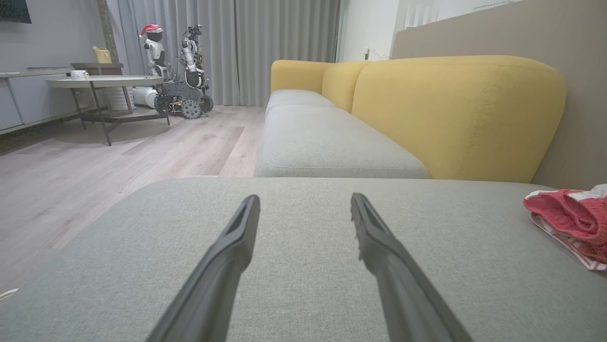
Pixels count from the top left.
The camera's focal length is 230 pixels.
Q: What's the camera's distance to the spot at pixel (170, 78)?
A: 3.03 m
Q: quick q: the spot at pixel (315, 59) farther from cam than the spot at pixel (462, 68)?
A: yes
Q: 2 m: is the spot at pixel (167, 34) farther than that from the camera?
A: yes
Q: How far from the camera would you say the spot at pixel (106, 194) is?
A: 1.07 m
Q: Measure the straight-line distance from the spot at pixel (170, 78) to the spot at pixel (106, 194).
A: 2.56 m
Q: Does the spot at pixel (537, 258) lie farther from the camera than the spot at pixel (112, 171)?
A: no
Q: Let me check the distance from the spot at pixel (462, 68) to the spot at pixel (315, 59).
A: 3.01 m
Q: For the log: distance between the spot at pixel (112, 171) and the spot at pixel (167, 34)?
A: 2.69 m
